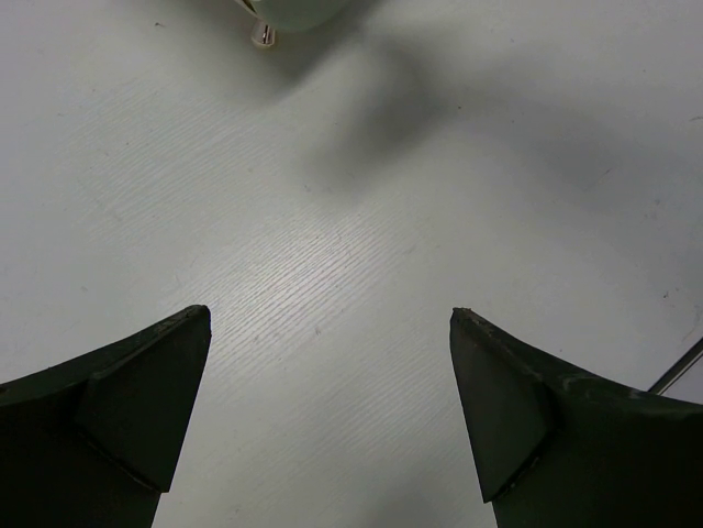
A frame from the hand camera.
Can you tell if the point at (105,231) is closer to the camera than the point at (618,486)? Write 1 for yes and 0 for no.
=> 0
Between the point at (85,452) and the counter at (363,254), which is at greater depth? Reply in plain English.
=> Looking at the point at (85,452) and the counter at (363,254), the one further back is the counter at (363,254).
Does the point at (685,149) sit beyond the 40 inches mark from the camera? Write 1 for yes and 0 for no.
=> 0
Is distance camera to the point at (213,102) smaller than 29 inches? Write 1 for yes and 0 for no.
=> 1
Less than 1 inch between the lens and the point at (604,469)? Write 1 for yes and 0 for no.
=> 0
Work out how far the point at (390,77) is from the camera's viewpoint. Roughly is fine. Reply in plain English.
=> The image puts the point at (390,77) at a depth of 16 inches.
